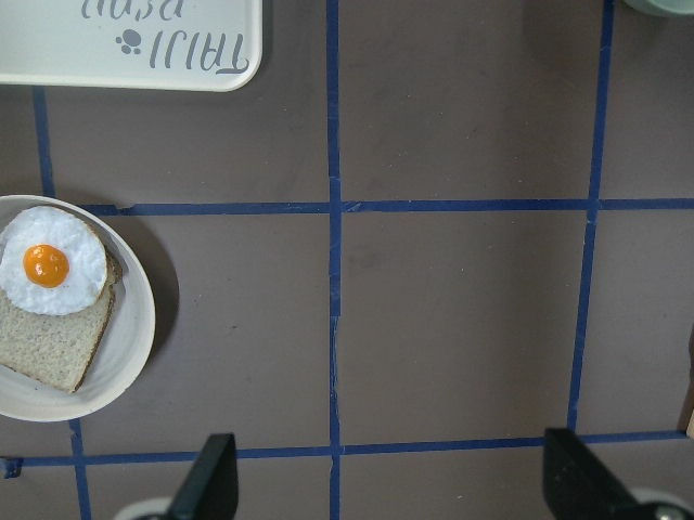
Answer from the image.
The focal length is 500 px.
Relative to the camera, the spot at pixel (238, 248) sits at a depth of 0.45 m.
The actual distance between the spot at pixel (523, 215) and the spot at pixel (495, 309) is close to 0.09 m.
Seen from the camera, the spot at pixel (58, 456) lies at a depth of 0.48 m.
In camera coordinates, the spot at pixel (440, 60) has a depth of 0.43 m.
